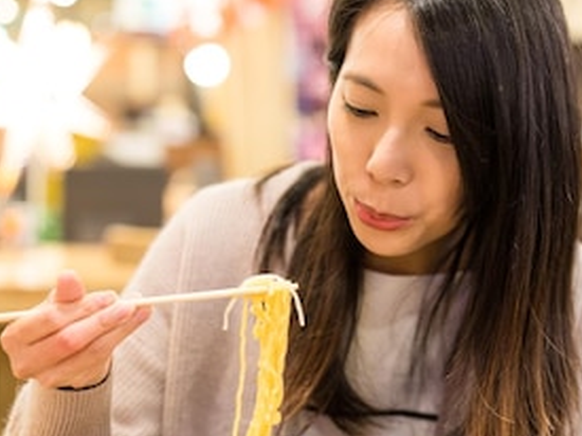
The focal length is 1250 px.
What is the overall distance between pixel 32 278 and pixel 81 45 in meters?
1.08

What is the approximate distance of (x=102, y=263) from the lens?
12.9 feet

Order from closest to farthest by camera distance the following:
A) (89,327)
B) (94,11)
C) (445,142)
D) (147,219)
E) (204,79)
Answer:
(89,327) → (445,142) → (147,219) → (204,79) → (94,11)

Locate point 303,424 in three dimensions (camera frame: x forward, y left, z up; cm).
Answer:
(151, -2, -25)

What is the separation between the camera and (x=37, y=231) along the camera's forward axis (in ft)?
15.1

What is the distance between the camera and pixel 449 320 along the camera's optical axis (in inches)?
59.6

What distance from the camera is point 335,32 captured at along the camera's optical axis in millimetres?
1441

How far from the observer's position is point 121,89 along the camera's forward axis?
50.5ft

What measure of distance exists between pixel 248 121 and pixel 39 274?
3801 mm

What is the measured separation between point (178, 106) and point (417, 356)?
42.6 ft

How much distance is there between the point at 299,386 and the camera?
4.78 feet

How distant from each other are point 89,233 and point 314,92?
2.73 m

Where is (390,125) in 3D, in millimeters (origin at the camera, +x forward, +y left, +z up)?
(1265, -101, 93)

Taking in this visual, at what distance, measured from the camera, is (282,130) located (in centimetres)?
739

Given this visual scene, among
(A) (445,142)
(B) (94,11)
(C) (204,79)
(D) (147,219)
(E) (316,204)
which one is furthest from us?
(B) (94,11)

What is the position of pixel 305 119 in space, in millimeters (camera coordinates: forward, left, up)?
(7241, -88, 566)

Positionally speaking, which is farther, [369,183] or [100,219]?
[100,219]

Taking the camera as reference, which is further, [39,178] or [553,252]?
[39,178]

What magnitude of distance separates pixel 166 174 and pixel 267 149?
9.25ft

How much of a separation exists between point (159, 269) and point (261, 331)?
47 cm

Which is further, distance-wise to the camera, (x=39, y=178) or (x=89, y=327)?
(x=39, y=178)

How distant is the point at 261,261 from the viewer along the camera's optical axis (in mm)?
1591

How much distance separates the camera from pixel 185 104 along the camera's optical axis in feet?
49.7
